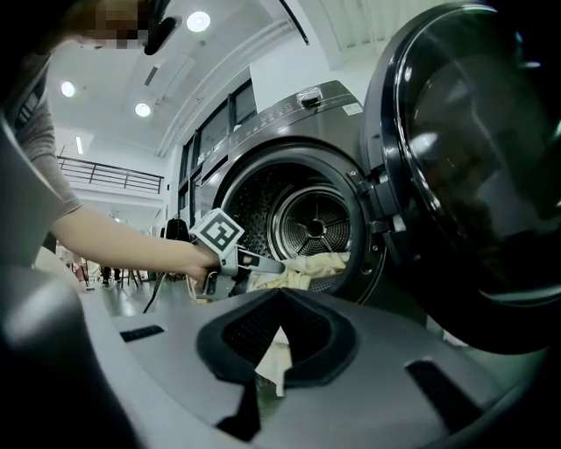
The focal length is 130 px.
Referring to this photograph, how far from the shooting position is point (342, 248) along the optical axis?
0.646 meters

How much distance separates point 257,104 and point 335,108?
2106 millimetres

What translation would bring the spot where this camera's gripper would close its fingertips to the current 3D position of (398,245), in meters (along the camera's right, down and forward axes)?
(0.162, -0.023, 0.033)

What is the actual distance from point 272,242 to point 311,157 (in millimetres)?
596

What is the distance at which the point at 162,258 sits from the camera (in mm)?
184

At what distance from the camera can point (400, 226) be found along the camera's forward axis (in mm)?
146

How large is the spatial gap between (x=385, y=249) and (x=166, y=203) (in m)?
5.068

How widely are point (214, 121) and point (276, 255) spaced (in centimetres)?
429.7

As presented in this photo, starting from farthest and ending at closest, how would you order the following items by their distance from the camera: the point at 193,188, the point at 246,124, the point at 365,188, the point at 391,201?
the point at 193,188 → the point at 246,124 → the point at 365,188 → the point at 391,201

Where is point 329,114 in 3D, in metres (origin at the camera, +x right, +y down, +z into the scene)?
(0.109, -0.243, 0.238)

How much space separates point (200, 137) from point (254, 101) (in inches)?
88.55

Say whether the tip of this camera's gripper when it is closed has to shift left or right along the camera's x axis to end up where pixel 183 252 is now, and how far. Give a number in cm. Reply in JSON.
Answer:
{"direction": "left", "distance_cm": 16.6}

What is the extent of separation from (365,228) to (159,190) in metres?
5.857

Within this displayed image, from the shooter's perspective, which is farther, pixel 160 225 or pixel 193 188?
pixel 160 225

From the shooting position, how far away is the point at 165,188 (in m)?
3.568

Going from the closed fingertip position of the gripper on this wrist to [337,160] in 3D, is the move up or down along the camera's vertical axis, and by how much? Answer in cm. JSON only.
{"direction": "up", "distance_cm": 18.0}

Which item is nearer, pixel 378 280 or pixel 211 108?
pixel 378 280

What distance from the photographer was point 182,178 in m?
3.582

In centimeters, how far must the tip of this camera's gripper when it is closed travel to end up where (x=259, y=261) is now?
16.0

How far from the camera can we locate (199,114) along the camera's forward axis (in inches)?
116.07

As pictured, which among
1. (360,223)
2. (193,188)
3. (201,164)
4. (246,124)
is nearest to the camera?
(360,223)

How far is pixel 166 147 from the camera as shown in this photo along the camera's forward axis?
11.933ft

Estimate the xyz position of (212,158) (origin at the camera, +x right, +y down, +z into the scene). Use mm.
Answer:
(-262, -248, 447)

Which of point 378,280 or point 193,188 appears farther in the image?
point 193,188

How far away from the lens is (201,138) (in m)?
3.343

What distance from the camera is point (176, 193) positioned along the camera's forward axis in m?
3.480

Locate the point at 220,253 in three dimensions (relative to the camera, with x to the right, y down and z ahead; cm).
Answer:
(-10.1, 5.2, 20.7)
